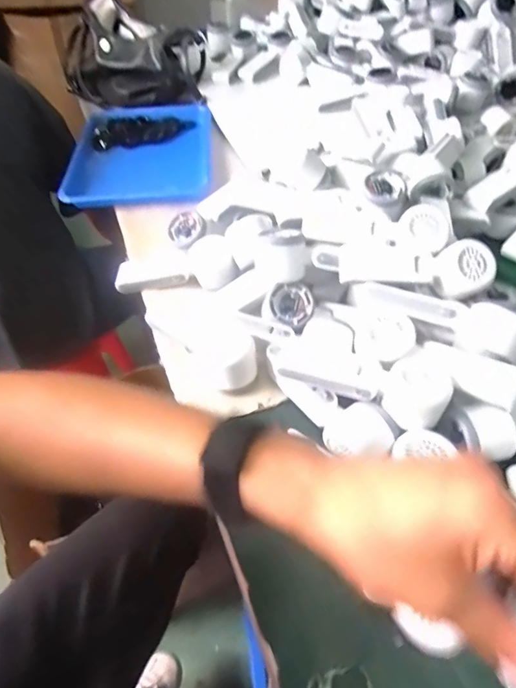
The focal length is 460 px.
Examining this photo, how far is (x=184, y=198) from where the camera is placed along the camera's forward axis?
32.98 inches

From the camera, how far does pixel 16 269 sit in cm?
89.8

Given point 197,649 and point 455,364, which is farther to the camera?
point 197,649

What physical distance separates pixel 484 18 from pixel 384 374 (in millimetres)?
1027

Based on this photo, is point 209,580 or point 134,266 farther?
point 209,580

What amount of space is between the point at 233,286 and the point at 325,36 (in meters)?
0.811

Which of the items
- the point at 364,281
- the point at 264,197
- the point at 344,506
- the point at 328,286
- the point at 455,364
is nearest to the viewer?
the point at 344,506

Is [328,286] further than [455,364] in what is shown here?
Yes

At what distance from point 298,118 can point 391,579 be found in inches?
37.26

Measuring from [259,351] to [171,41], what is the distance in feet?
2.846

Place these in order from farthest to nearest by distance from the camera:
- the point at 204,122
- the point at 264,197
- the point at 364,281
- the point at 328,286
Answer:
the point at 204,122, the point at 264,197, the point at 328,286, the point at 364,281

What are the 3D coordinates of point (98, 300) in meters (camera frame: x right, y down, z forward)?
(-0.362, -0.099, 1.037)

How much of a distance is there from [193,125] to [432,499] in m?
0.999

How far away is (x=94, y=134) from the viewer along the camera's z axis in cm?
94.9

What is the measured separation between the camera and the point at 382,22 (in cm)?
106.0

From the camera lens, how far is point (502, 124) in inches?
34.01

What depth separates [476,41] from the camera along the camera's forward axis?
3.369 ft

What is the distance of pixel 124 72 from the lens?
102.3 centimetres

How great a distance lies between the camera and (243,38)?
108.5 cm

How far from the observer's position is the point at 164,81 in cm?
104.1

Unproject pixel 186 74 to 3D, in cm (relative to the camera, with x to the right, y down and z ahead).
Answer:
(-15.1, -56.7, 96.5)

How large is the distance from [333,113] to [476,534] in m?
0.897

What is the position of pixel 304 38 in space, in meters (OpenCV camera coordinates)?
(0.106, -0.696, 1.046)
